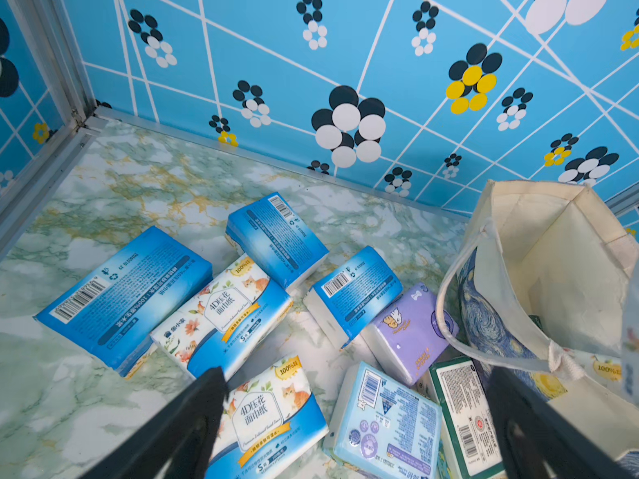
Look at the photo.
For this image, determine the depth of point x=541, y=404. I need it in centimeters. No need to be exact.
Its depth is about 7 cm.
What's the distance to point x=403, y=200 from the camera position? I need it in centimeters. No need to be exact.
The camera is 66 cm from point x=403, y=200.
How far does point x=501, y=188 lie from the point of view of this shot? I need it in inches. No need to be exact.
Roughly 16 in from the viewpoint.
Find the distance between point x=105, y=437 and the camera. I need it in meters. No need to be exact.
Its depth is about 0.32 m.
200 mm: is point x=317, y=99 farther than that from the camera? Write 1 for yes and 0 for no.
1
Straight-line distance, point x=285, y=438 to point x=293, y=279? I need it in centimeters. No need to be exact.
I'd say 17 cm.
